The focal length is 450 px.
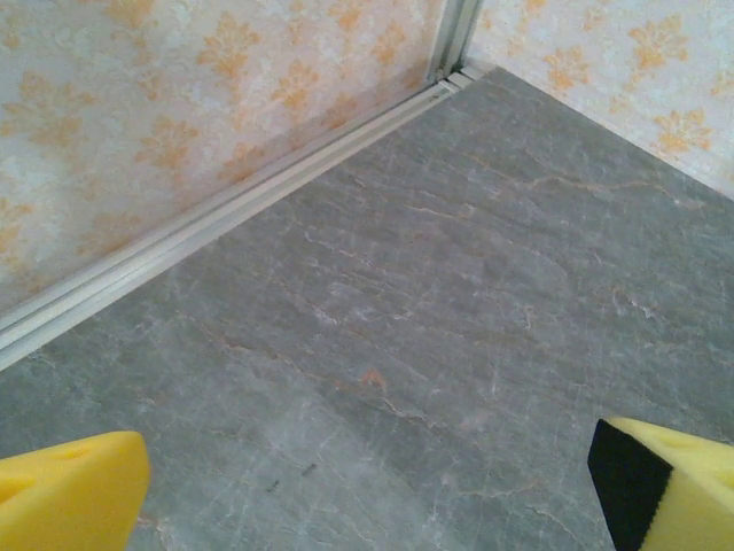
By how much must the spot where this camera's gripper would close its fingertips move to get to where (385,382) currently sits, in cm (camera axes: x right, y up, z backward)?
(1.6, -4.0, -22.3)

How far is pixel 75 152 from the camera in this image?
1.057ft

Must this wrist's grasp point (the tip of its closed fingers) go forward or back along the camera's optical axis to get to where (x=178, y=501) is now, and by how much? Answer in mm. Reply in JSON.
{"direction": "forward", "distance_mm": 166}

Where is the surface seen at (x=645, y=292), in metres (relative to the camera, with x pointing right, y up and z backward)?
(0.249, -0.014, -0.393)

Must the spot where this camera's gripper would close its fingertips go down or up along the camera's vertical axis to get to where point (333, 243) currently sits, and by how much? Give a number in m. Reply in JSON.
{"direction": "up", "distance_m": 0.062}

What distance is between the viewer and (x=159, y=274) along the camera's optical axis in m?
0.344

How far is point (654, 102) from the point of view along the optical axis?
1.585ft

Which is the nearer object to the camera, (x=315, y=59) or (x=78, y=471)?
(x=78, y=471)

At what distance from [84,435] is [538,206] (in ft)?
1.359

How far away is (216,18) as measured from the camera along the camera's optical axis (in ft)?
1.106

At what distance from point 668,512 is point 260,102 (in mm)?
434

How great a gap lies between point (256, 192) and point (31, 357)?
0.217m

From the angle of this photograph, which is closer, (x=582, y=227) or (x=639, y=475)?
(x=639, y=475)

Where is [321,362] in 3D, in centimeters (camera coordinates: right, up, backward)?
(-2.8, -6.1, -32.0)

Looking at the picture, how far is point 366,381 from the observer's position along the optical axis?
31.5cm

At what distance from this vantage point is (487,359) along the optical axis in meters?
0.336

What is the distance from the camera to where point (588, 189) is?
1.512 ft

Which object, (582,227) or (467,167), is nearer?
(582,227)

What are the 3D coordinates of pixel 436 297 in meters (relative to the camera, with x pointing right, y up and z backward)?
(0.060, -0.017, -0.363)

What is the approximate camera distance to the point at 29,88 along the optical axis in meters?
0.275

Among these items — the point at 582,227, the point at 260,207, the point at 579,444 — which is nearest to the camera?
the point at 579,444

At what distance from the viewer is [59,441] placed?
27.0 centimetres

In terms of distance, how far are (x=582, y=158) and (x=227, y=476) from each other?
18.20 inches

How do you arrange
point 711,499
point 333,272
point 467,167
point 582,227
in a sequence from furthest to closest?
point 467,167 → point 582,227 → point 333,272 → point 711,499

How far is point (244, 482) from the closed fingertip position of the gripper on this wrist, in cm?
21.0

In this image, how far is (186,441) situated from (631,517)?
260mm
